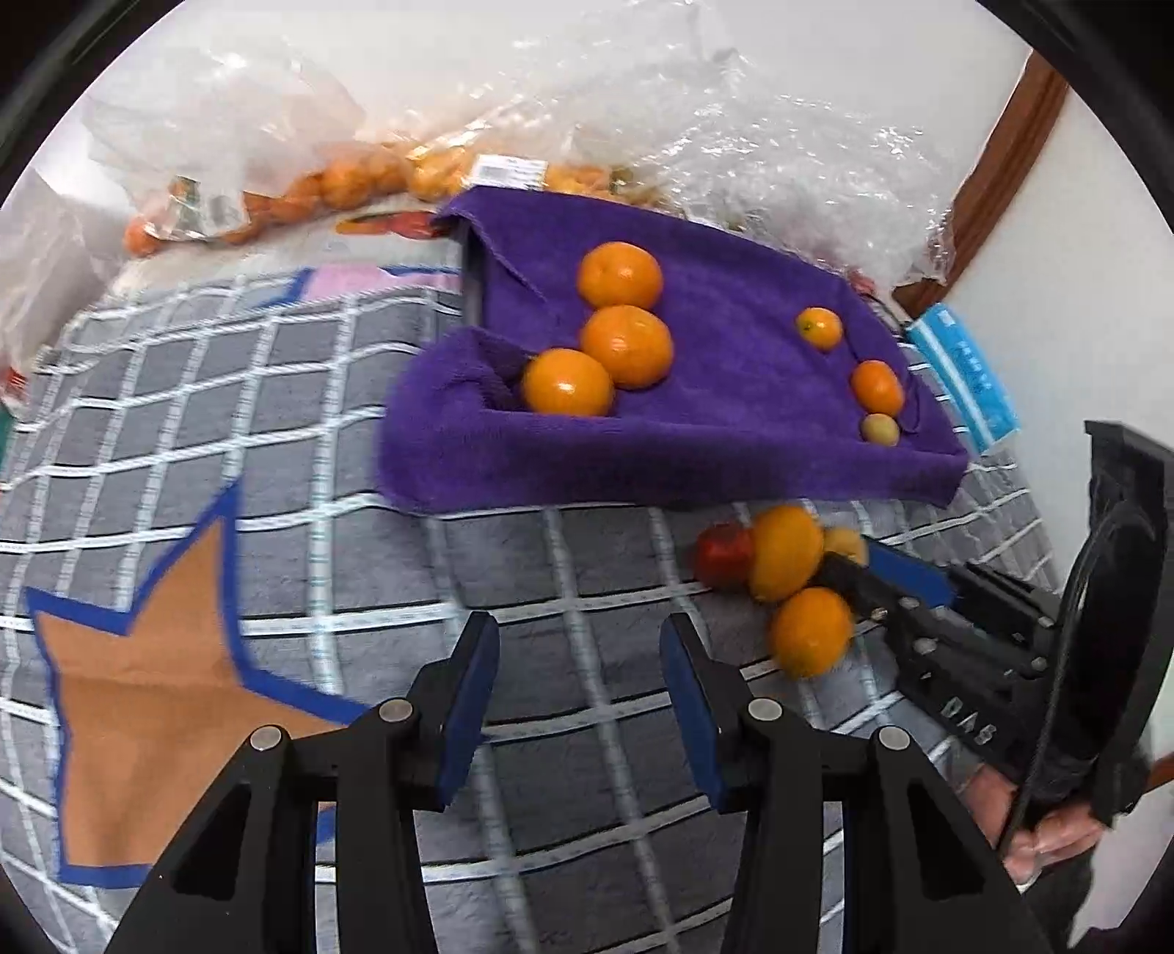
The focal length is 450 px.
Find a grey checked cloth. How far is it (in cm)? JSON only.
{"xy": [580, 839], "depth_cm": 10.4}
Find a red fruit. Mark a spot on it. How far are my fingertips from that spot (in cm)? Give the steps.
Where the fingertips would meet: at (579, 628), depth ≈ 13.1 cm
Red fruit: at (723, 555), depth ≈ 15.6 cm
Forward = object depth - fingertip depth = 15.6 - 13.1 = 2.5 cm
Right of the fingertips ≈ 5.1 cm
Down from the fingertips ≈ -1.9 cm
Total distance = sqrt(forward^2 + right^2 + down^2) = sqrt(2.5^2 + 5.1^2 + (-1.9)^2) = 6.0 cm
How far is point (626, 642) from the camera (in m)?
0.15
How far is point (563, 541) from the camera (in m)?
0.16
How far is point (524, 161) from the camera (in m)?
0.26
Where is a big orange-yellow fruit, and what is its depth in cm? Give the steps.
Position in the image: (625, 339)
Edge pixels: (597, 310), (663, 377)
Size in the image = sqrt((663 - 597)^2 + (377 - 310)^2) = 94 px
Actual size ≈ 4.1 cm
Depth = focal length * actual size / size in the image = 450 * 4.1 / 94 = 19.6 cm
